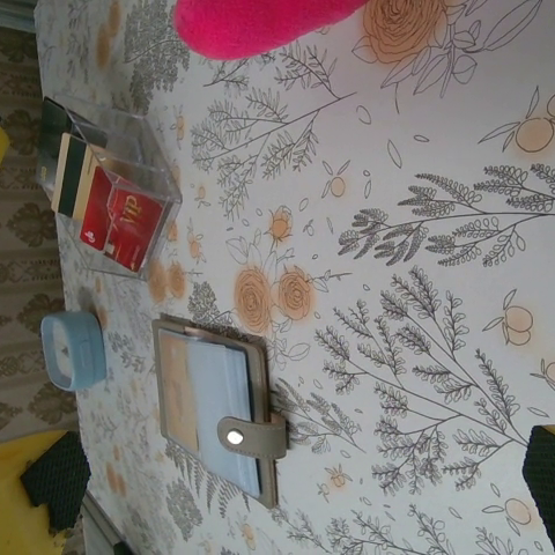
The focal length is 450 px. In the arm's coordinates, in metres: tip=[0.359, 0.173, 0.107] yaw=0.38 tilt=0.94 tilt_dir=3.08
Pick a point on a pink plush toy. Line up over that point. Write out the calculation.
Pink plush toy: pixel (258, 23)
Where the gripper would land: (520, 362)
Gap right in the picture ≈ -0.071 m
Gap up in the picture ≈ 0.121 m
Picture right, in the arm's axes = (cos(yaw), sin(yaw)) = (cos(0.38), sin(0.38)) = (0.929, 0.371)
Picture up, in the arm's axes = (-sin(yaw), cos(yaw)) = (-0.371, 0.929)
Move = gap right × picture right + gap up × picture up = -0.071 × (0.929, 0.371) + 0.121 × (-0.371, 0.929) = (-0.111, 0.086) m
Target = tip + move = (0.359, 0.173) + (-0.111, 0.086) = (0.248, 0.259) m
Distance to move = √((-0.111)² + 0.086²) = 0.140 m
Lined up already (within 0.02 m)? 0.140 ≥ 0.02, so no
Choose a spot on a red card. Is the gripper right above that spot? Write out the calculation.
Red card: pixel (127, 221)
Where the gripper would land: (520, 362)
Gap right in the picture ≈ -0.291 m
Gap up in the picture ≈ 0.059 m
Picture right, in the arm's axes = (cos(yaw), sin(yaw)) = (cos(0.38), sin(0.38)) = (0.929, 0.371)
Picture up, in the arm's axes = (-sin(yaw), cos(yaw)) = (-0.371, 0.929)
Move = gap right × picture right + gap up × picture up = -0.291 × (0.929, 0.371) + 0.059 × (-0.371, 0.929) = (-0.292, -0.053) m
Target = tip + move = (0.359, 0.173) + (-0.292, -0.053) = (0.067, 0.120) m
Distance to move = √((-0.292)² + (-0.053)²) = 0.297 m
Lined up (within 0.02 m)? 0.297 ≥ 0.02, so no
